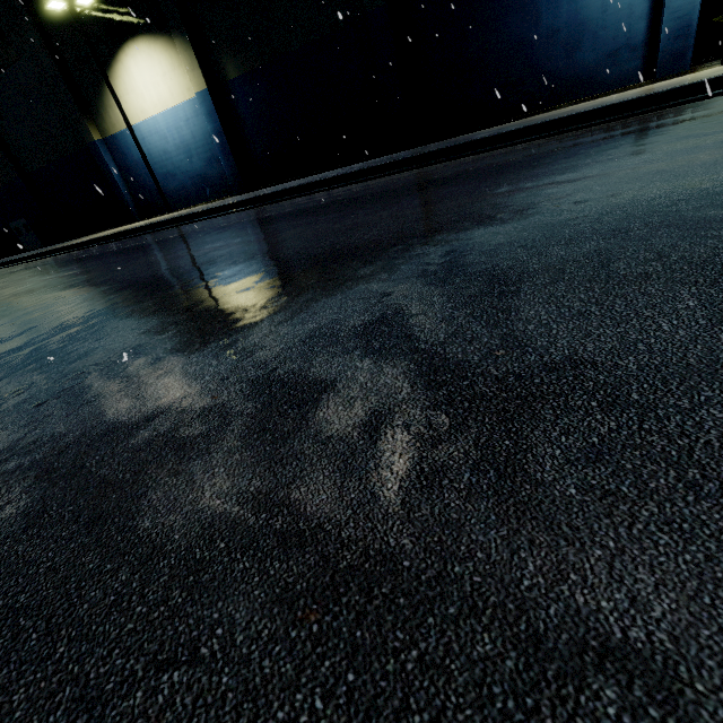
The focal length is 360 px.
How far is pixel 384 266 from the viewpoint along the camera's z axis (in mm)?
2555

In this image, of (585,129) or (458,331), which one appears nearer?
(458,331)

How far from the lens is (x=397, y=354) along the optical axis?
147 centimetres

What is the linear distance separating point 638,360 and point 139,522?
1530 mm

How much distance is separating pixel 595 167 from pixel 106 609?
15.8ft

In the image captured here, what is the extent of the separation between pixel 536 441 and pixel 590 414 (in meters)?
0.17

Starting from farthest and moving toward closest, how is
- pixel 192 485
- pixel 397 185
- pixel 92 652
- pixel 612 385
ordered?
pixel 397 185
pixel 192 485
pixel 612 385
pixel 92 652

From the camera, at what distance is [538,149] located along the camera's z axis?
6.12 metres

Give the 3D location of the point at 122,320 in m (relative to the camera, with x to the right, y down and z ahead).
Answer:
(-2.04, -0.35, 3.08)

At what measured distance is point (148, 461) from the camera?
4.13 feet

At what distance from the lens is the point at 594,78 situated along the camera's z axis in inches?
540

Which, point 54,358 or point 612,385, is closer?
point 612,385

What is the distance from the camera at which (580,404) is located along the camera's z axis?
39.1 inches

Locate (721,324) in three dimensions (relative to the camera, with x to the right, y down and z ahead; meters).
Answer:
(1.13, -0.11, 1.13)

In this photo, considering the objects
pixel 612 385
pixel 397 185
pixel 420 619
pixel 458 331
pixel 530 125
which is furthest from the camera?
pixel 530 125

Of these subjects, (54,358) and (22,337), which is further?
(22,337)

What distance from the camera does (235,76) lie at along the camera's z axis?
18.3m

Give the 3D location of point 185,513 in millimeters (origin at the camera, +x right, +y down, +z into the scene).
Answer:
(-490, 424, 1008)

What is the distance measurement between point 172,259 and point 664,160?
6.15 m

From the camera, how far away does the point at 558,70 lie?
1395 cm

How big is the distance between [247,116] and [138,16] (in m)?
7.12

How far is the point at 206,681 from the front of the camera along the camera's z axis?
648 mm

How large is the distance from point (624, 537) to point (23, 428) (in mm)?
2366
